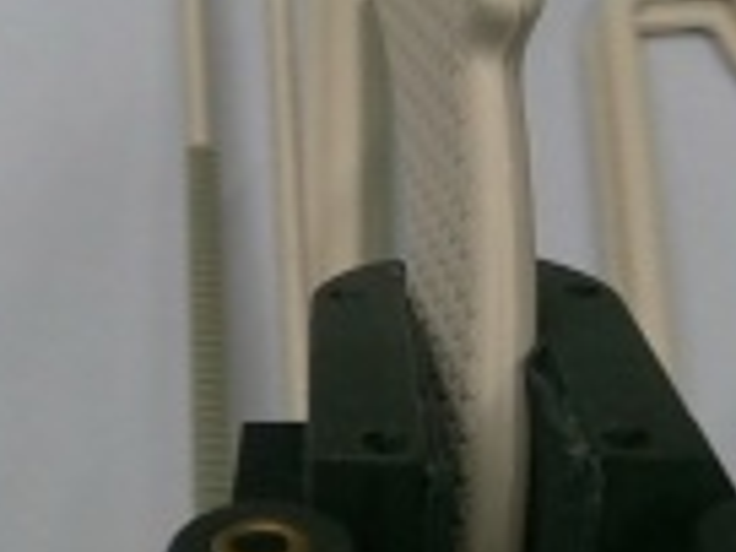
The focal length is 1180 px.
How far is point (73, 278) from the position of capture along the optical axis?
0.228m

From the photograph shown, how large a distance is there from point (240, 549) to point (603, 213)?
0.163 meters

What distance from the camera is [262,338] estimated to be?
0.217 m

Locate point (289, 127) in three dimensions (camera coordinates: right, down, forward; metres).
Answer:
(-0.016, -0.030, 0.239)

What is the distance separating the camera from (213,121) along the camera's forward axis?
243 millimetres

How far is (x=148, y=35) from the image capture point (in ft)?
0.840

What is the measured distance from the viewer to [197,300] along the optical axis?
8.78 inches

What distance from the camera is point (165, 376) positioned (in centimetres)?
21.6

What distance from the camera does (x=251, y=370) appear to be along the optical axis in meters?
0.215

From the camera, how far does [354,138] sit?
0.235 m

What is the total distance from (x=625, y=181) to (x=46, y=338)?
0.373 feet

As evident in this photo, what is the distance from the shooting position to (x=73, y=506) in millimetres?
206

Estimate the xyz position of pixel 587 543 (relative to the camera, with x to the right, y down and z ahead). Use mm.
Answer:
(14, 17, 74)

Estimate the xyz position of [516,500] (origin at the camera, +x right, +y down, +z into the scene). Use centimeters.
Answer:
(1.0, 1.6, 8.3)
